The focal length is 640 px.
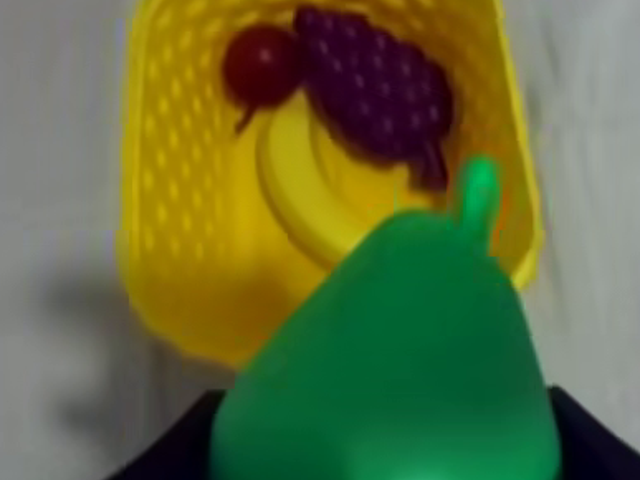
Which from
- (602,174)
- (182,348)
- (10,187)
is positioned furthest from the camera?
(10,187)

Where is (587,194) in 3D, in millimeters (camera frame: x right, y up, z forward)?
(174, 29, 390)

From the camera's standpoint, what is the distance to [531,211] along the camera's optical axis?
0.28 metres

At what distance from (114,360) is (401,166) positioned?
0.23 meters

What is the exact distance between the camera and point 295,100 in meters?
0.40

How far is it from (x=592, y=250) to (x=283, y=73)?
0.23 metres

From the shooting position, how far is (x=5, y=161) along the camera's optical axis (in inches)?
18.06

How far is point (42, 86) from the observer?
0.47m

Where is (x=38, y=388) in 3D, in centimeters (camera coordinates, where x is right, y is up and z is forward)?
(-20.3, -10.6, 41.9)

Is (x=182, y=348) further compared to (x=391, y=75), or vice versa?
(x=391, y=75)

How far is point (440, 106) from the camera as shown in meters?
0.37

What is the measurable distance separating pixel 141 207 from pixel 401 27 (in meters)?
0.20

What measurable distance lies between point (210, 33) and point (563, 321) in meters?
0.28

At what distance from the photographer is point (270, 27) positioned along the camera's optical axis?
395 millimetres

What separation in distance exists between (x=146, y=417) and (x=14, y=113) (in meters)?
0.26

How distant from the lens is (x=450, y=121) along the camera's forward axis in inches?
14.54

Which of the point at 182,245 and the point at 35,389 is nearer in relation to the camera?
the point at 182,245

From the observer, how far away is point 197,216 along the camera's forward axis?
37.0 centimetres

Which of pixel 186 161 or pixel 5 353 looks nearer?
pixel 186 161

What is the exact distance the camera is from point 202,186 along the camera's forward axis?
1.255ft

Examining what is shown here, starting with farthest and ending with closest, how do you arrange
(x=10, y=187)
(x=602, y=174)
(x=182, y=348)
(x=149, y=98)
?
(x=10, y=187)
(x=602, y=174)
(x=149, y=98)
(x=182, y=348)

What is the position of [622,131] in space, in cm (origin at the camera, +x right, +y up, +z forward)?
(20.4, 7.3, 39.4)

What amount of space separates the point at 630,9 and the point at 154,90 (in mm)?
339
